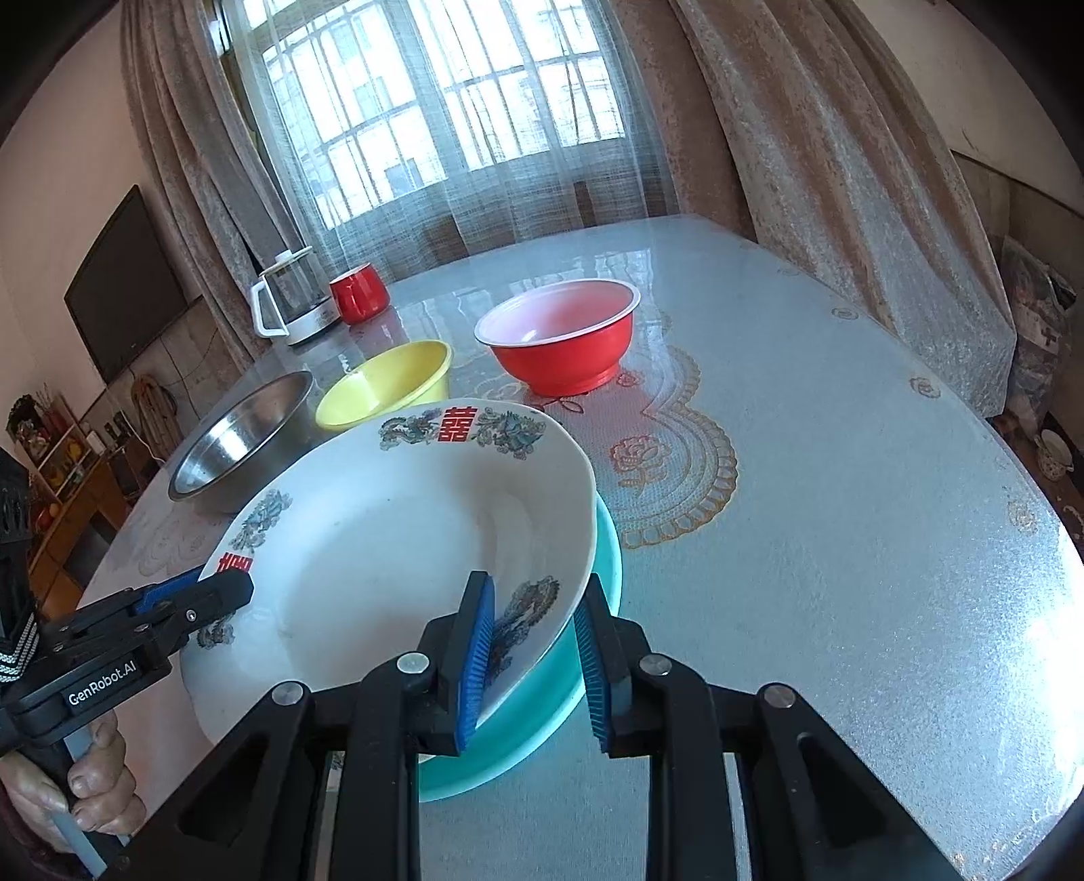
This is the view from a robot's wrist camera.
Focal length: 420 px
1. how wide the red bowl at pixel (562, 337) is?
~89mm
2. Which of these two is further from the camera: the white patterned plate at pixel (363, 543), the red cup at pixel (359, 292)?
the red cup
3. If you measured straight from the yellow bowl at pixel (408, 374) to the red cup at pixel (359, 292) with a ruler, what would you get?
~364mm
